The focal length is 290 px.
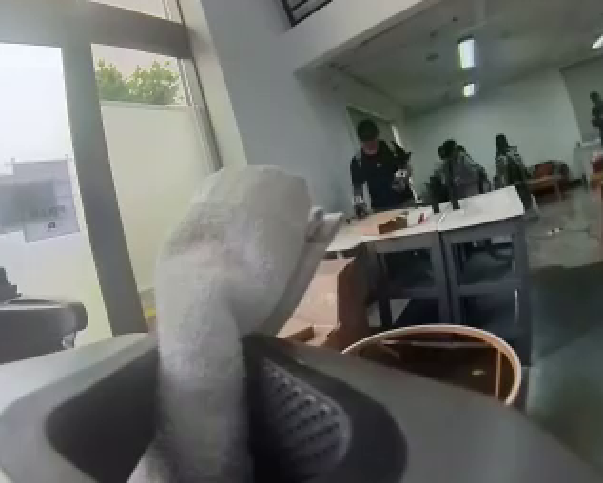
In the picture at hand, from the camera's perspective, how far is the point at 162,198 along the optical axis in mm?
1741

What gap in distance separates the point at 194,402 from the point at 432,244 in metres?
1.578

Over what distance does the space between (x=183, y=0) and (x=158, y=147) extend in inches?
59.19

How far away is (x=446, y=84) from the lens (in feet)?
17.023

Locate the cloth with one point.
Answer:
(223, 335)

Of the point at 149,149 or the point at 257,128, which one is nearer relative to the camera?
the point at 149,149

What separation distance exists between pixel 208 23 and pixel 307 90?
142.2 cm

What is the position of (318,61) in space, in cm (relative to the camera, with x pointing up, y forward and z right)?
(185.9, 275.8, 28.3)

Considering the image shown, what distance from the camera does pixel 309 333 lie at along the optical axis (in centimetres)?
123.8

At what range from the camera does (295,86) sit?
2818 mm

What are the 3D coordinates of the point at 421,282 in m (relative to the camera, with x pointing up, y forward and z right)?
(-0.233, 1.685, 0.674)

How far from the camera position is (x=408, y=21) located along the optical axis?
2.888 metres

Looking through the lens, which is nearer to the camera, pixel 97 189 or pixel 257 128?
pixel 97 189

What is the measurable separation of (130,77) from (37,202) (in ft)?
3.867

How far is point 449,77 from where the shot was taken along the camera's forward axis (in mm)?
4781

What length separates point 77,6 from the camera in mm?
1119

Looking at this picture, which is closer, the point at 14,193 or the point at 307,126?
the point at 14,193

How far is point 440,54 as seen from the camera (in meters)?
3.444

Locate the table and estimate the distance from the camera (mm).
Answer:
(446, 362), 1532 mm
